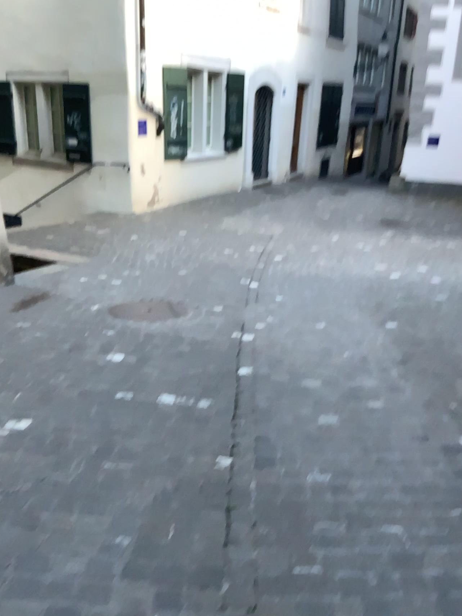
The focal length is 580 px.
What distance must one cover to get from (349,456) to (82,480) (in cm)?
116

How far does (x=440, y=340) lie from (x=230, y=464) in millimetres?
2444

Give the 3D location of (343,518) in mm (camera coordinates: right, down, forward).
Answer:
(415, 774, 2148)

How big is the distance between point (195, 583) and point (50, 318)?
3.08m

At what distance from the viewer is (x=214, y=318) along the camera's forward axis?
15.9ft

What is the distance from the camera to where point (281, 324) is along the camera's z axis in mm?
4774

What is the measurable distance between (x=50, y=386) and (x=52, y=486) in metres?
1.08

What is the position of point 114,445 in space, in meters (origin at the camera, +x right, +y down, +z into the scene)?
(-0.53, 0.62, 2.63)

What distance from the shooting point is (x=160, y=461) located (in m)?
2.52

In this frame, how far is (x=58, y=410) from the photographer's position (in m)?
2.95

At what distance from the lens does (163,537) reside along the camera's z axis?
2.00 m

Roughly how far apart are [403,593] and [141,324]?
10.2 ft

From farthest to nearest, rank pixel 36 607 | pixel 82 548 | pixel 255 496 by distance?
1. pixel 255 496
2. pixel 82 548
3. pixel 36 607

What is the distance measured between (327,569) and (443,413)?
1484 millimetres

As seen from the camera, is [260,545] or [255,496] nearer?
[260,545]

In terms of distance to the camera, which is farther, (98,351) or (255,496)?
(98,351)

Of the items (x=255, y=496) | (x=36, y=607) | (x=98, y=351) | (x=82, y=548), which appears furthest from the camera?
(x=98, y=351)

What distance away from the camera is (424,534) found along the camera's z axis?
81.1 inches

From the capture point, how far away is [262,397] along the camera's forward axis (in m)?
3.30

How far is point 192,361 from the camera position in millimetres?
3829

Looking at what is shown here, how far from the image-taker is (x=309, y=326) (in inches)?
185

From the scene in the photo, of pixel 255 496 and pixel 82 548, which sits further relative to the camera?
pixel 255 496

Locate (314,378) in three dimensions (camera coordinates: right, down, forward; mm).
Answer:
(517, 436, 3601)
